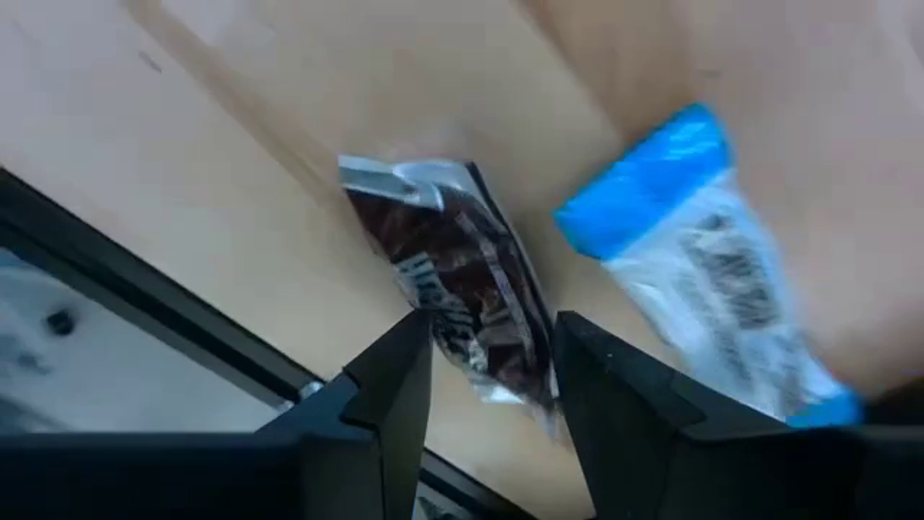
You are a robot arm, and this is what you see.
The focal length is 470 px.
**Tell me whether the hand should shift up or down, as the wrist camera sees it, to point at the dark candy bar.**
up

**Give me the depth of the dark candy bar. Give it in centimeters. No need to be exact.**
10

